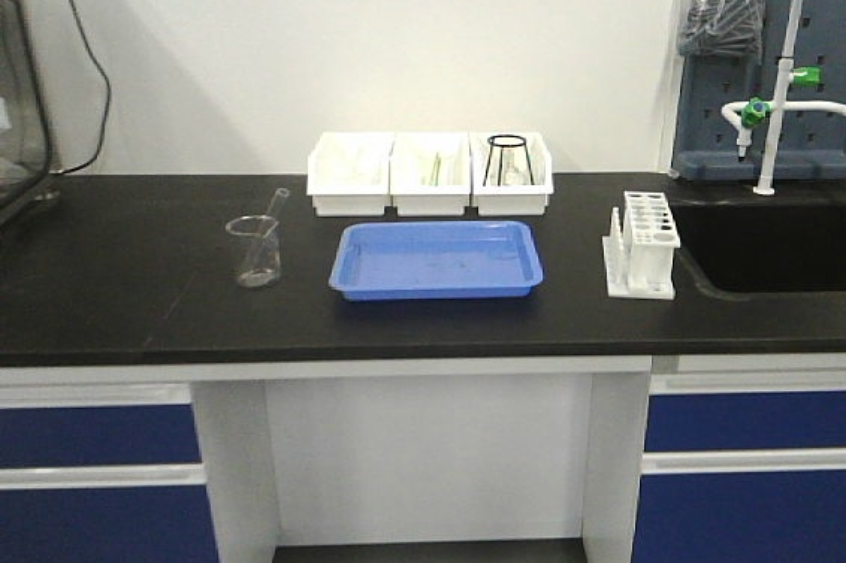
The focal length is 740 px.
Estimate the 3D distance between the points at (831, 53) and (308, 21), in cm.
112.9
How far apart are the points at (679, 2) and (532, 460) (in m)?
1.037
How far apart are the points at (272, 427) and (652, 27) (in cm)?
116.5
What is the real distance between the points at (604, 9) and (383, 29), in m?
0.477
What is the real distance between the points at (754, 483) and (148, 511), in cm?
99.6
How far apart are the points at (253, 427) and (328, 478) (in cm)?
33.3
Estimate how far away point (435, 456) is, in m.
1.599
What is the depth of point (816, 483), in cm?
120.9
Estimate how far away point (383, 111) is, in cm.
164.3
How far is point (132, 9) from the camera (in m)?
1.566
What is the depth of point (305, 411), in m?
1.537
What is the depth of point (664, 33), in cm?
159.8
